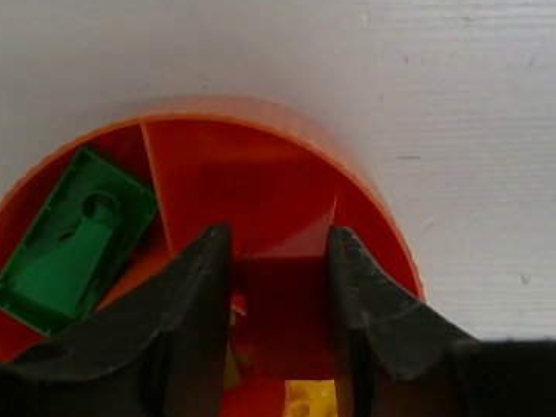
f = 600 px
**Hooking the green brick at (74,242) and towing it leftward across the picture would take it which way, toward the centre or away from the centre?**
Away from the centre

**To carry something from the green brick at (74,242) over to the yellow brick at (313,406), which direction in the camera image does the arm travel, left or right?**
Right

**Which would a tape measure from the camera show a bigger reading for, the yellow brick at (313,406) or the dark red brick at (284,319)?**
The yellow brick

